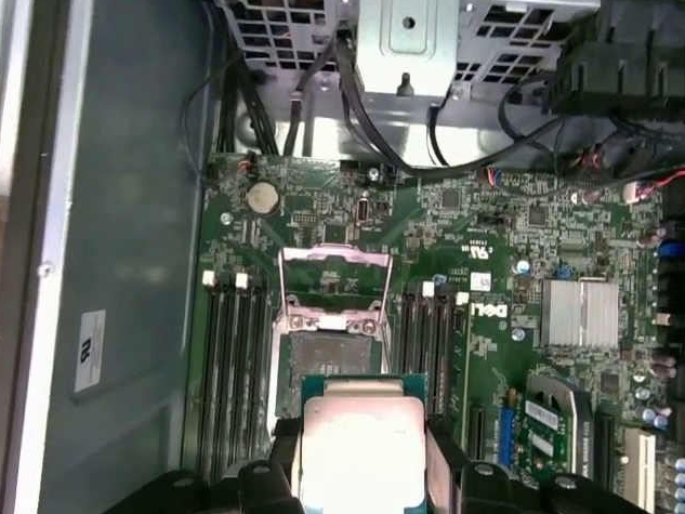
> Let me know the depth of the spot at pixel x=39, y=351.
~127 mm
> How far into the scene is the spot at x=332, y=282, counting from the camera?
~279 mm
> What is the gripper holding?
A CPU
> I'd like to know which is nearer the camera: the spot at pixel x=129, y=498 or the spot at pixel x=438, y=293.
the spot at pixel x=129, y=498
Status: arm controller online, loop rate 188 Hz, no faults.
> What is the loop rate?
188 Hz
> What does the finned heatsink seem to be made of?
It seems to be made of silvery metal, likely aluminium.
> what is distance between the spot at x=332, y=282 and the spot at pixel x=674, y=373
~224 mm
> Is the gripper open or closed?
Closed around an object
